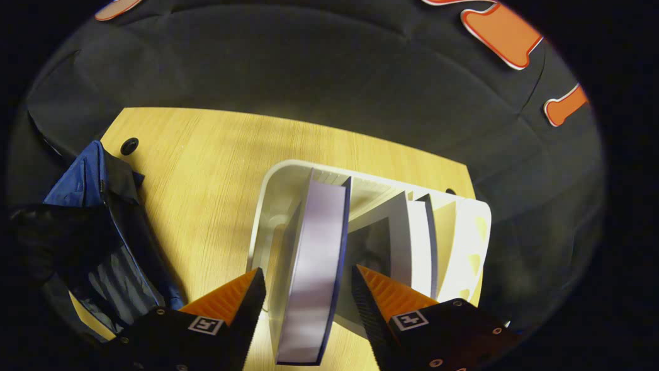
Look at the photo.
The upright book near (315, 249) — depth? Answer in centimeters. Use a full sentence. The upright book near (315, 249) appears at a camera distance of 12.6 centimeters.
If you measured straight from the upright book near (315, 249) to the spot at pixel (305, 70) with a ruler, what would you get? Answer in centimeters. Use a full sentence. The real-world distance between the upright book near (315, 249) and the spot at pixel (305, 70) is approximately 29.1 centimeters.
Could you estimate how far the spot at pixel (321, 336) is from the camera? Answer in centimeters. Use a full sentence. The distance between the lens and the spot at pixel (321, 336) is 10.1 centimeters.
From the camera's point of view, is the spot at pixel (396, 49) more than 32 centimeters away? nope
